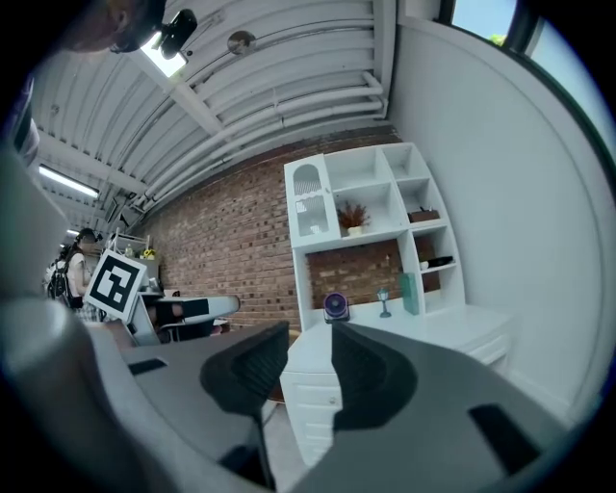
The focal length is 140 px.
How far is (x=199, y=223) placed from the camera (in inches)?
60.86

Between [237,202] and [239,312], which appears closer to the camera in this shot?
[239,312]

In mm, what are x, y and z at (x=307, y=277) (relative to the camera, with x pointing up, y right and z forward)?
(-219, -1, 1038)

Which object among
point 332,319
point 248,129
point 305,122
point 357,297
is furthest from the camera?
point 248,129

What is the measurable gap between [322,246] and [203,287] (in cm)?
138.1

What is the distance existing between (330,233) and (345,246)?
0.242 m

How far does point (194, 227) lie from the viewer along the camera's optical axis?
1558 mm

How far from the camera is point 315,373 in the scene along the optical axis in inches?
16.40

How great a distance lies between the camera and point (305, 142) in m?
1.410

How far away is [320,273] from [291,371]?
73.4 centimetres

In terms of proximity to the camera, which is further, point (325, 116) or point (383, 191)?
point (325, 116)

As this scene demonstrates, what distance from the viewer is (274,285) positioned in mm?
1183

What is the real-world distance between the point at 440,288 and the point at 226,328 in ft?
6.125

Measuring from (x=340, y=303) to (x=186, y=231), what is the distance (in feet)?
6.668

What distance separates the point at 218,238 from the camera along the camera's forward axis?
1421 mm

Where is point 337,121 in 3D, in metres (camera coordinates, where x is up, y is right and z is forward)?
(1.284, 0.303, 1.198)

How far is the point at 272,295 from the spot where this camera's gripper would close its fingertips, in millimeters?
1156

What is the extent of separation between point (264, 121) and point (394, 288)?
80.58 inches

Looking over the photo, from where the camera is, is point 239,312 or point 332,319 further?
point 239,312

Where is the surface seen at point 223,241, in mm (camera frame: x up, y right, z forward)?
(67, -875, 1397)

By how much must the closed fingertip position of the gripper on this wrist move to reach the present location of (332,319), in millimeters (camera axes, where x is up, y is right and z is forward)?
(-420, 172, 792)

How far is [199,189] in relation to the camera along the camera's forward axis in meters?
1.687

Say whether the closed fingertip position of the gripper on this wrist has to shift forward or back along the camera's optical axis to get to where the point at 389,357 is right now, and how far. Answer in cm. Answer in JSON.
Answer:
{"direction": "back", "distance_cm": 5.6}

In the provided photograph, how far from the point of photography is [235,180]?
5.006ft

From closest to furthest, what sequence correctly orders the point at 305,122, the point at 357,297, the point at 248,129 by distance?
the point at 357,297
the point at 305,122
the point at 248,129

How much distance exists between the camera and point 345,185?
1.124 m

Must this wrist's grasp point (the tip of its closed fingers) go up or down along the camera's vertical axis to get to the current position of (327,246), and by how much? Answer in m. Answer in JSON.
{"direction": "up", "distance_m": 0.063}
